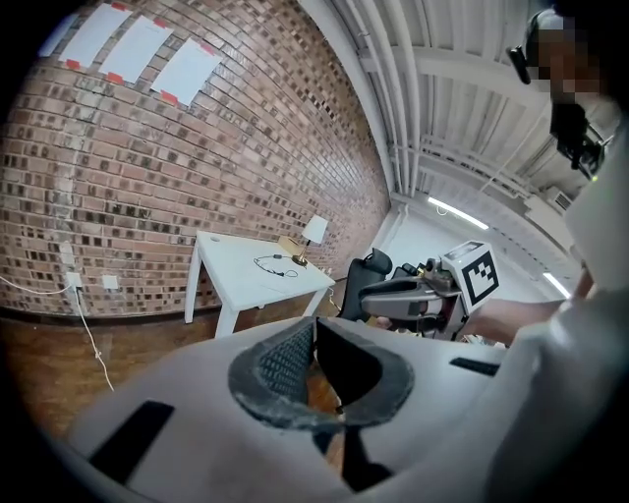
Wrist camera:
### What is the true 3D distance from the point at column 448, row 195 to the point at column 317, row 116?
3277 mm.

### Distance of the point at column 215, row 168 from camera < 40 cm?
No.

